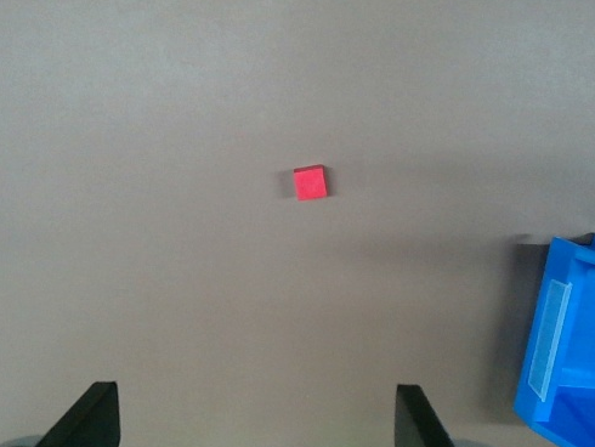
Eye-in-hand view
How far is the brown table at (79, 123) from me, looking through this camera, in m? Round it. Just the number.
0.59
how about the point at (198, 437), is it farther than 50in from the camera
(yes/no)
no
